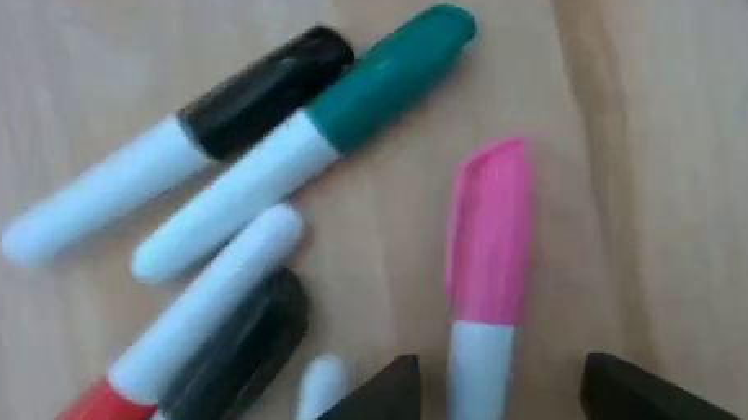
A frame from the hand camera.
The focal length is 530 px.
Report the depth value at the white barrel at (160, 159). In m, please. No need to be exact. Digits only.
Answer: 0.12
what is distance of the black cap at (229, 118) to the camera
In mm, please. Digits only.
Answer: 113
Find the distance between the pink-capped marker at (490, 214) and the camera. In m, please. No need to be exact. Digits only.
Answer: 0.10
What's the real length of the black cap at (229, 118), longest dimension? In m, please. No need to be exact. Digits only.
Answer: 0.04
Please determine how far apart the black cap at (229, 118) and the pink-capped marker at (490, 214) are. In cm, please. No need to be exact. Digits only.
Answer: 6
